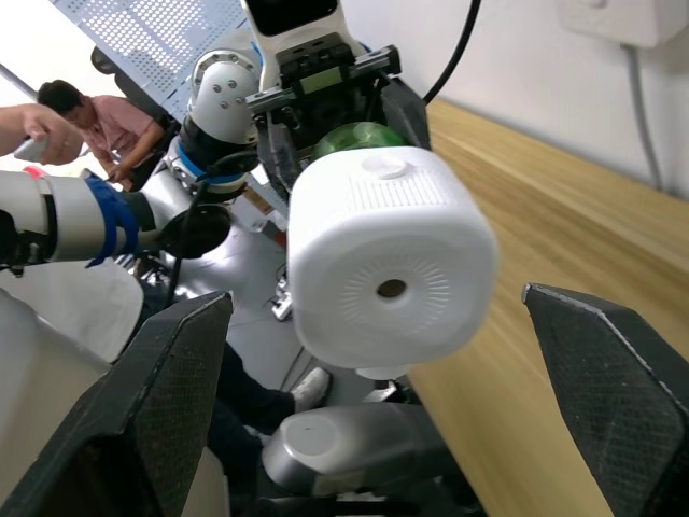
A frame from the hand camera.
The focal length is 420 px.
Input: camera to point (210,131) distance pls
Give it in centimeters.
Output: 30.4 cm, roughly.
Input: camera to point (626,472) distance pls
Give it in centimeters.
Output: 6.7 cm, roughly.
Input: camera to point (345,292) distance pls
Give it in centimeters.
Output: 11.5 cm, roughly.
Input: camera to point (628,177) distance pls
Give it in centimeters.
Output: 45.9 cm, roughly.
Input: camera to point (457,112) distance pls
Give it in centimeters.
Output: 70.5 cm, roughly.
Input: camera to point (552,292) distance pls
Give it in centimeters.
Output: 9.3 cm, roughly.
